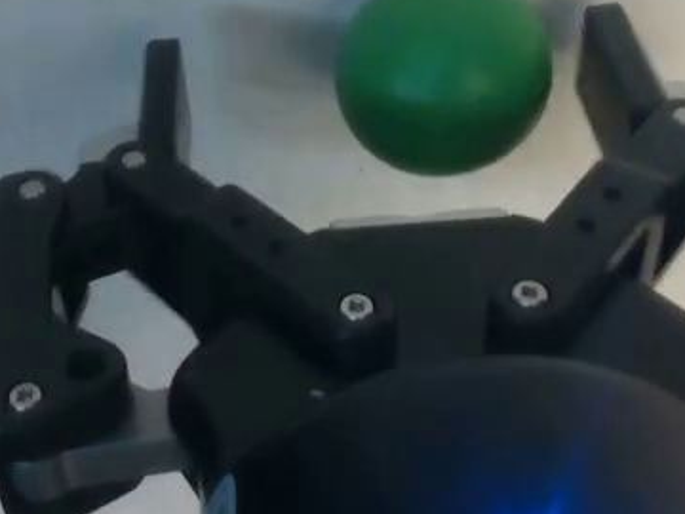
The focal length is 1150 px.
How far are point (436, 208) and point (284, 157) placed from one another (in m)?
0.04

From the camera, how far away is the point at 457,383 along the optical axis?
0.12 meters

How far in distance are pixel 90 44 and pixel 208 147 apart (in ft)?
0.13

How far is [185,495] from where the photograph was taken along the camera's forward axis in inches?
15.97

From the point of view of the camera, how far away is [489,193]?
0.30m

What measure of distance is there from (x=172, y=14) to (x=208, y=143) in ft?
0.13

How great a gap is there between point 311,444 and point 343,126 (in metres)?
0.17

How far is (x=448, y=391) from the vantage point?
11.8cm

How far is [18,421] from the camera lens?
0.14m

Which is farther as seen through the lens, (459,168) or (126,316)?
(126,316)

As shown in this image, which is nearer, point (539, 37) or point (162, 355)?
point (539, 37)

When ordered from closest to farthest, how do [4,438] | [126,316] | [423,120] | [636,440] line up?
1. [636,440]
2. [4,438]
3. [423,120]
4. [126,316]

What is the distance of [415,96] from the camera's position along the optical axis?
0.754 ft

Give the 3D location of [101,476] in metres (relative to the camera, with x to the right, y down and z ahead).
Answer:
(-0.030, 0.028, 0.146)

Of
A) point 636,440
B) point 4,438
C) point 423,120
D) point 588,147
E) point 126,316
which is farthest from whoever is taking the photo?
point 126,316

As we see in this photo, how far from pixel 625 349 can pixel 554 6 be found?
0.14 metres

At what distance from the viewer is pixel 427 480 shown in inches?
4.30

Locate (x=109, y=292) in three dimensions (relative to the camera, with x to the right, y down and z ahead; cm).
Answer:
(-6.7, 1.0, 33.1)

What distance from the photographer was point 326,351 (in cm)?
13.4

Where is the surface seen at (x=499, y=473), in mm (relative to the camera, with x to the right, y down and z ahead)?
(14, 20, 110)

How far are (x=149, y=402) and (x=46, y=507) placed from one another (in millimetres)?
19

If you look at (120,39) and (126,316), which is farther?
(126,316)

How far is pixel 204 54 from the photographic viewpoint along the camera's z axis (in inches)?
10.59
